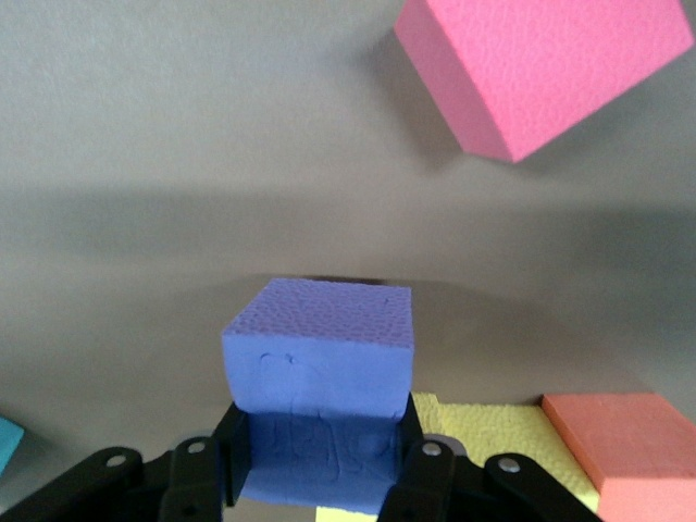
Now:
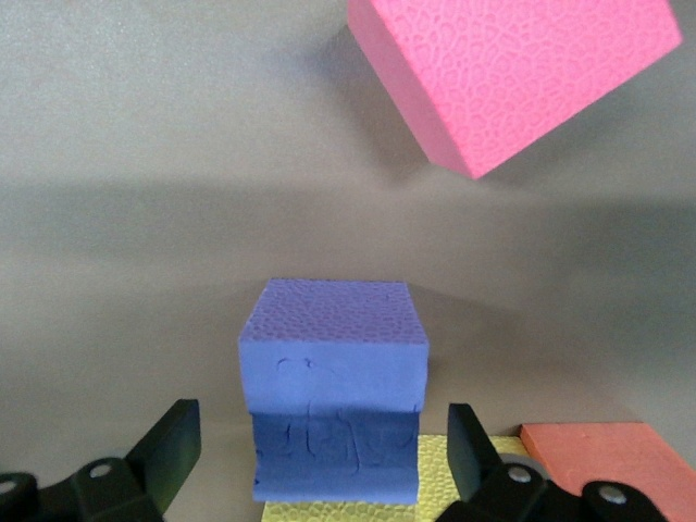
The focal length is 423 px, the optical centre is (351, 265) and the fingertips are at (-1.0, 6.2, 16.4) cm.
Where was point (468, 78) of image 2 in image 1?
[512, 75]
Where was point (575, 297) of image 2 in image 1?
[585, 288]
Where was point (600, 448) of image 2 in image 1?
[617, 414]
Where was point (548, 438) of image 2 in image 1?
[568, 406]
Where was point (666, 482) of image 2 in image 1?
[675, 441]
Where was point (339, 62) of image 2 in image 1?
[386, 63]
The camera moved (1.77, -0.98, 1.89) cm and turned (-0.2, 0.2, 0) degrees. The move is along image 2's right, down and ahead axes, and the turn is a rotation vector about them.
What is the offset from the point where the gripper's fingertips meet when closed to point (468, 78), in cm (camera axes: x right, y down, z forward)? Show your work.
Same point in image 1: (512, 75)
Lens distortion: small
Without the rotation = (512, 75) rotated by (0.2, -0.2, 0) degrees = (511, 73)
Shift in x = 511 - 468 = 43 px
Pixels from centre = 511 - 351 = 160 px
Depth = (focal length · move right - pixels from centre · move ahead) / shift = (423 · 1.77 - 160 · 1.89) / 43 = (748.71 - 302.4) / 43 = 446.31 / 43 = 10.4 cm
Right of the camera = (x - centre x) · depth / focal length = (468 - 351) · 10.4 / 423 = 2.9 cm
Down from the camera = (y - centre y) · depth / focal length = (78 - 265) · 10.4 / 423 = -4.6 cm
From the fingertips = (right, down, depth) - fingertips = (2.9, -4.6, 10.4) - (-1.0, 6.2, 16.4) = (3.9, -10.8, -6.0) cm
Is that point where the fingertips would close? no
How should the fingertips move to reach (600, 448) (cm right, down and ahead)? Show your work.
Same point in image 1: (617, 414)
Lens distortion: small
Without the rotation = (617, 414) rotated by (0.2, -0.2, 0) degrees = (615, 412)
Shift in y = 412 - 448 = -36 px
Pixels from centre = 412 - 265 = 147 px
Depth = (focal length · move down - pixels from centre · move ahead) / shift = (423 · (-0.98) - 147 · 1.89) / (-36) = (-414.54 - 277.83) / (-36) = -692.37 / (-36) = 19.2 cm
Right of the camera ≈ 11.5 cm
Down from the camera ≈ 8.4 cm
From the fingertips = (right, down, depth) - fingertips = (11.5, 8.4, 19.2) - (-1.0, 6.2, 16.4) = (12.5, 2.2, 2.8) cm
Is that point where the fingertips would close? no
